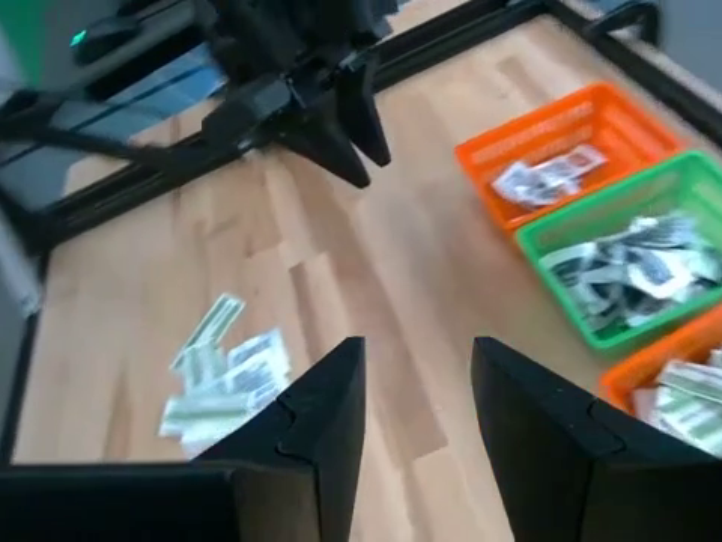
Looking through the camera, the green-and-white strip seen at (206, 325) is about 19.6in away.
A straight line from the spot at pixel (103, 437) to the green-and-white strip seen at (206, 325) would be 5.4in long.
The image puts the spot at pixel (405, 417) at a depth of 14.8in.
